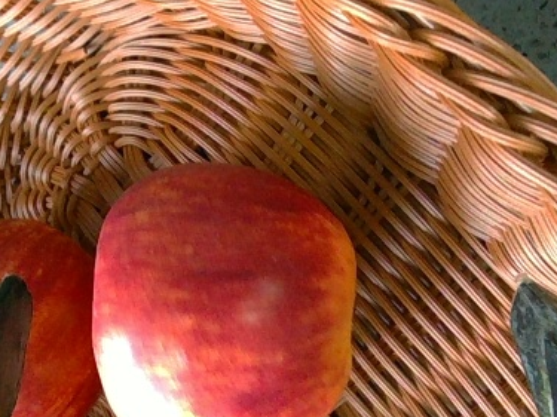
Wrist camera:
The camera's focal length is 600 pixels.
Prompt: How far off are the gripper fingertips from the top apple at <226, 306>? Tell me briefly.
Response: My estimate: 1 in.

